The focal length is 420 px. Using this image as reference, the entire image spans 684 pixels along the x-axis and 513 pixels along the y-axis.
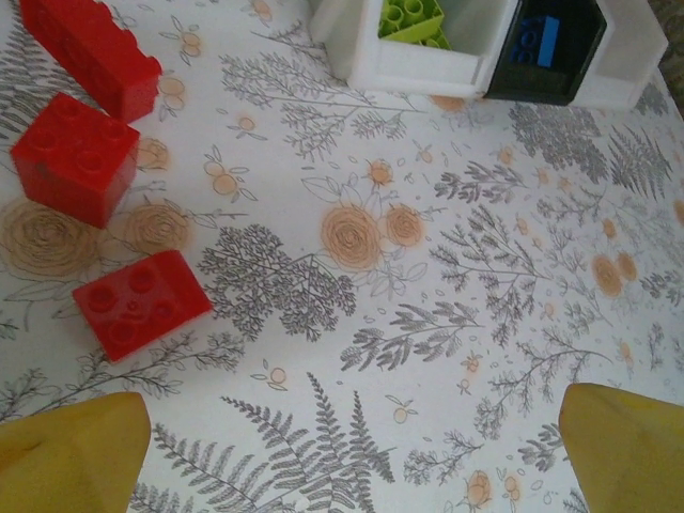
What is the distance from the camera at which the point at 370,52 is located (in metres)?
0.24

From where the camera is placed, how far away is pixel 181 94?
22.4 centimetres

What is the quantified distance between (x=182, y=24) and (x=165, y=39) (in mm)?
17

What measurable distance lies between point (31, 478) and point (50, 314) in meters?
0.13

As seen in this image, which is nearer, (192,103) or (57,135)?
(57,135)

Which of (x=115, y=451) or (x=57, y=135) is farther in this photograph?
(x=57, y=135)

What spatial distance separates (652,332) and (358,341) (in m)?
0.31

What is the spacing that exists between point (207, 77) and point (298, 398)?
0.599ft

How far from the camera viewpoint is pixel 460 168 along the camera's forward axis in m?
0.32

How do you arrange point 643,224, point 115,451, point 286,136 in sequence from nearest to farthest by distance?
point 115,451 → point 286,136 → point 643,224

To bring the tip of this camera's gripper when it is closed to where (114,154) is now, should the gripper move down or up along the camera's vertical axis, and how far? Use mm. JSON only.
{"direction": "up", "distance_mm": 74}

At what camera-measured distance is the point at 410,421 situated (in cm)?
22.9

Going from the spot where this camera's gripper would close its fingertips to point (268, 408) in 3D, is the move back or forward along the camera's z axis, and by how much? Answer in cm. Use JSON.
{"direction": "forward", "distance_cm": 10.2}

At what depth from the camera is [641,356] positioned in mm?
356

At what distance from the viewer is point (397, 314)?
24.7 cm

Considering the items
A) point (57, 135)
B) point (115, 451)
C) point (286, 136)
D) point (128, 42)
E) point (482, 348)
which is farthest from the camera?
point (482, 348)

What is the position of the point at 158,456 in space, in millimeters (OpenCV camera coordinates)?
(-76, 81, 168)

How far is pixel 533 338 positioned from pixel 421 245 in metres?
0.11

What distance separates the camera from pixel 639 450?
0.07 metres

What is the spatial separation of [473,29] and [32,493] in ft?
1.12

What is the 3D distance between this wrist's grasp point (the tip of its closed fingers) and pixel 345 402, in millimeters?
128

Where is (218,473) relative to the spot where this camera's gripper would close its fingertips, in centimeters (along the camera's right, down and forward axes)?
(-5.6, 5.8, 8.3)

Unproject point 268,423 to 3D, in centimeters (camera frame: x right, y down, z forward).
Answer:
(-3.6, 7.8, 19.3)

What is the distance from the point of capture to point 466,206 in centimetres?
30.7

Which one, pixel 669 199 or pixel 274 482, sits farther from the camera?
pixel 669 199

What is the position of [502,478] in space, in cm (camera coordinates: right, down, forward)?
(9.4, 13.2, 24.7)

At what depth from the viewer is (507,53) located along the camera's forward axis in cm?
29.9
